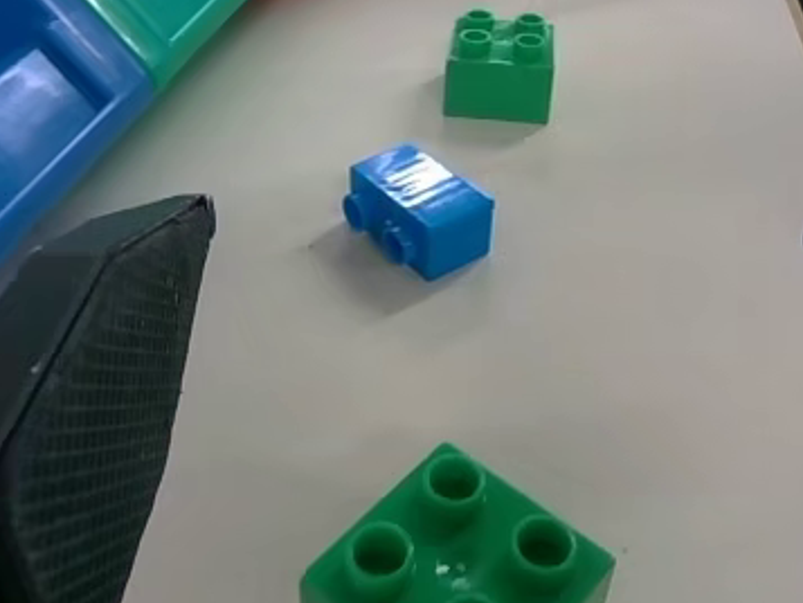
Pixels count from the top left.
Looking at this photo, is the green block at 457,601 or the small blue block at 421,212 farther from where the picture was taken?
small blue block
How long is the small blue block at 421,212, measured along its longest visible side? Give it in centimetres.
3.8
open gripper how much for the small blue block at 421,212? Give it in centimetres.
2.5
